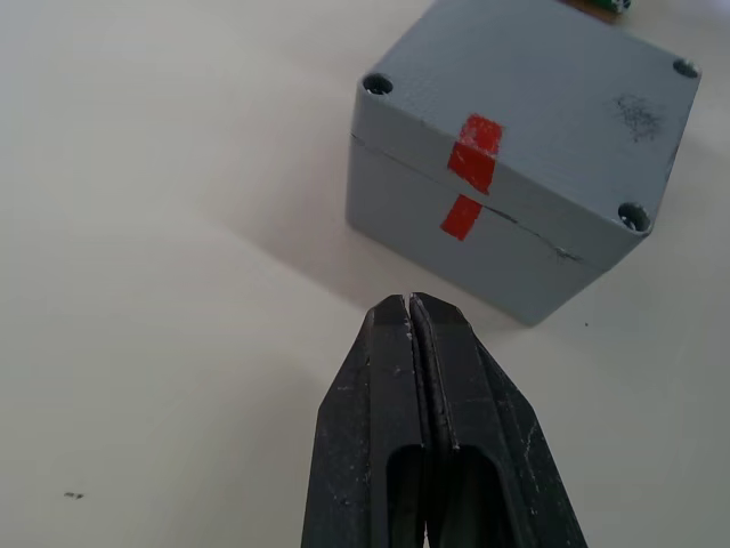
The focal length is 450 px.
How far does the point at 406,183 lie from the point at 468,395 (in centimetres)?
7.3

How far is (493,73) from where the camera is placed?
0.116 meters

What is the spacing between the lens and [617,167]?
4.22 inches

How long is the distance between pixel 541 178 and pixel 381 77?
46mm

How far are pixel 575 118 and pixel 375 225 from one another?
0.207 ft

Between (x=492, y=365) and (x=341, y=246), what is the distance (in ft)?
0.292

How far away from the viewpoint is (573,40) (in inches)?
4.94

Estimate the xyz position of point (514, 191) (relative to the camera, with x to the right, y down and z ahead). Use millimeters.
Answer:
(35, -19, 106)

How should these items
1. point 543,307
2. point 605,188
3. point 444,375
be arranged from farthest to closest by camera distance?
point 543,307 → point 605,188 → point 444,375

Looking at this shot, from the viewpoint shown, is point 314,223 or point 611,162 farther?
point 314,223

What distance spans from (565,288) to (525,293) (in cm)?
1.3

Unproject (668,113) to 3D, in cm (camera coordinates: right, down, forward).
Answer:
(8.0, -4.2, 11.8)

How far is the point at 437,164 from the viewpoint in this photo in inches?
4.40

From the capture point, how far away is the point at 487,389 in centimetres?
6.4

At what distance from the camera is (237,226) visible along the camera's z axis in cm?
15.1

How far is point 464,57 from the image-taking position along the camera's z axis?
0.385ft

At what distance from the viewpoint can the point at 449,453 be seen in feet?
0.187

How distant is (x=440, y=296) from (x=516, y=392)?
8.2 cm

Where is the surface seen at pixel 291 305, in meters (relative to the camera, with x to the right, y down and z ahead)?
(-0.023, 0.010, 0.141)

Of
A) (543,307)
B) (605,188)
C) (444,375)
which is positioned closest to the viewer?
(444,375)

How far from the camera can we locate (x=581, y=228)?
0.105 meters

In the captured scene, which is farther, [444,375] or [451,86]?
[451,86]

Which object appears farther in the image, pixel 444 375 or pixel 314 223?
pixel 314 223
